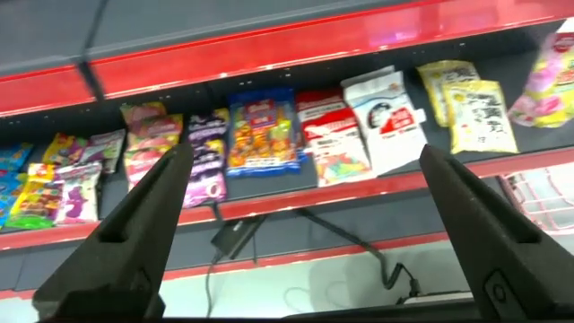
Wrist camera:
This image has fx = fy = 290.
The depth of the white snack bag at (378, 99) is 67 cm.
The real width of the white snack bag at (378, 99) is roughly 12 cm.
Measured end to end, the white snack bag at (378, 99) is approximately 21 cm.
